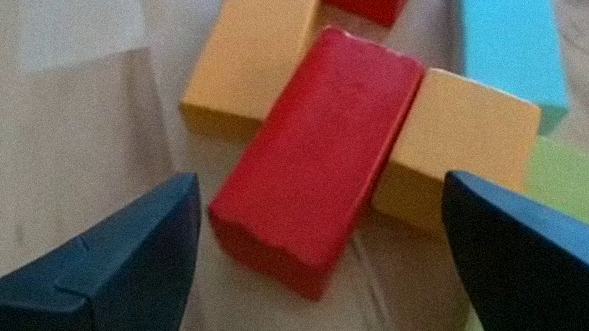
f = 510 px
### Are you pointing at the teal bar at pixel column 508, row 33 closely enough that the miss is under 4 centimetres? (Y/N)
N

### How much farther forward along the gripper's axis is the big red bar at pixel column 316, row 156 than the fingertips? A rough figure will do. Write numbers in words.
One centimetre

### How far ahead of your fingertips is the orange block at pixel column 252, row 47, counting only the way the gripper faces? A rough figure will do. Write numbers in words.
Five centimetres

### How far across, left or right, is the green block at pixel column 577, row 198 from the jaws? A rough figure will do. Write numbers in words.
Right: six centimetres

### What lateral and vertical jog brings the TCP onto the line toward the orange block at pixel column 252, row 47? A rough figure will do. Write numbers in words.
Left: two centimetres, then up: two centimetres

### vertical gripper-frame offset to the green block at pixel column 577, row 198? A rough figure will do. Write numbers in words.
Down: one centimetre

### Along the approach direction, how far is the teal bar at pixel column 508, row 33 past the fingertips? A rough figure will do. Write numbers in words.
Five centimetres

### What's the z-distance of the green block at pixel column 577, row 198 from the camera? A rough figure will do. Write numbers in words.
Thirteen centimetres

